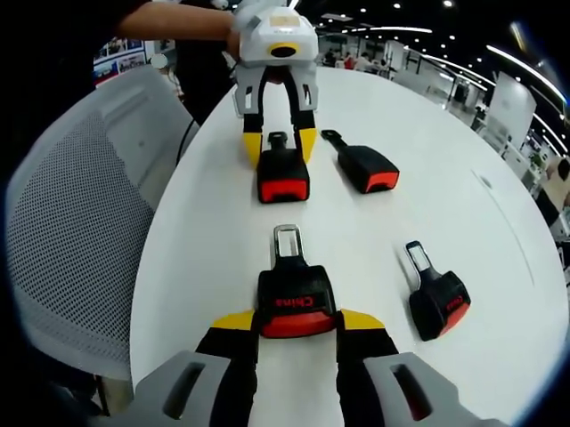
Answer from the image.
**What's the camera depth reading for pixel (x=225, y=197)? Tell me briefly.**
Maybe 20.1 cm.

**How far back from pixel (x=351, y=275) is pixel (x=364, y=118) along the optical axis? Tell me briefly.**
Close to 21.1 cm.

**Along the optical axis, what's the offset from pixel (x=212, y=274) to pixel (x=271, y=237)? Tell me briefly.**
Around 2.3 cm deeper.

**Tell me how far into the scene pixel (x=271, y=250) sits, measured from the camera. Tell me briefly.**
16.1 cm from the camera.

